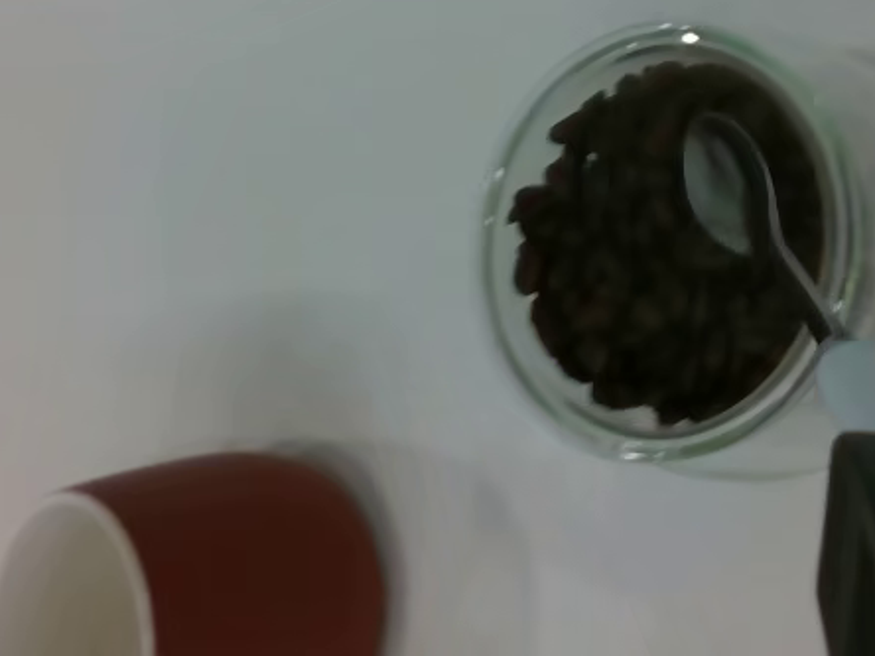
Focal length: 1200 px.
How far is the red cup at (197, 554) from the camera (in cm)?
34.1
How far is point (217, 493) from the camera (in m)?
0.342
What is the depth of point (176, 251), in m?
0.448
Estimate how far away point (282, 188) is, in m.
0.418
